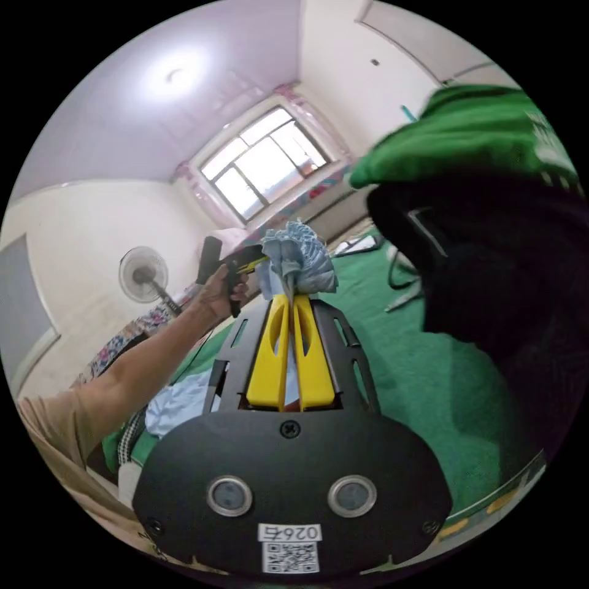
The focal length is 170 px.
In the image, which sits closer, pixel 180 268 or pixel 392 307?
pixel 392 307

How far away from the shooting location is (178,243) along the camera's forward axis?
8.055 ft

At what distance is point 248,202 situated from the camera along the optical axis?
10.695 feet

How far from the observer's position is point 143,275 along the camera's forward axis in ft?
3.914

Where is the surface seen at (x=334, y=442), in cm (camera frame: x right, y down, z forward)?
(1.1, 4.3, 4.0)

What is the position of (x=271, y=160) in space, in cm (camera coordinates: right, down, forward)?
(-52.3, -283.1, 287.1)

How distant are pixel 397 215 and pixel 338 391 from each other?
0.208 metres

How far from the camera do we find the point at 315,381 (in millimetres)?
65

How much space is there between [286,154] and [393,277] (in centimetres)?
381.9

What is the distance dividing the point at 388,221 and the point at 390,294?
180mm

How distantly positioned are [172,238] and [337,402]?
130.46 inches

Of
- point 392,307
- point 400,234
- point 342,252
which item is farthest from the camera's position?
point 342,252

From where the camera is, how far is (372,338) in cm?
27.7

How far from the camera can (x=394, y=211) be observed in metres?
0.178

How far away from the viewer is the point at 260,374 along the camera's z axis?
68 millimetres

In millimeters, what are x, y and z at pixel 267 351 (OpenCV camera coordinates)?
(-14, 25, 78)

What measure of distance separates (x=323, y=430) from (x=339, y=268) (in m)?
0.581

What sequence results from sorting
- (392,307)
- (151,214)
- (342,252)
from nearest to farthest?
(392,307) < (342,252) < (151,214)

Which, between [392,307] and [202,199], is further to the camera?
[202,199]

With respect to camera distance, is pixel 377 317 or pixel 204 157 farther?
pixel 204 157

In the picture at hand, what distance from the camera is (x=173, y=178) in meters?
2.695

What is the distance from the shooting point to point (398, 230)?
0.610ft

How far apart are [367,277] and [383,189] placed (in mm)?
282
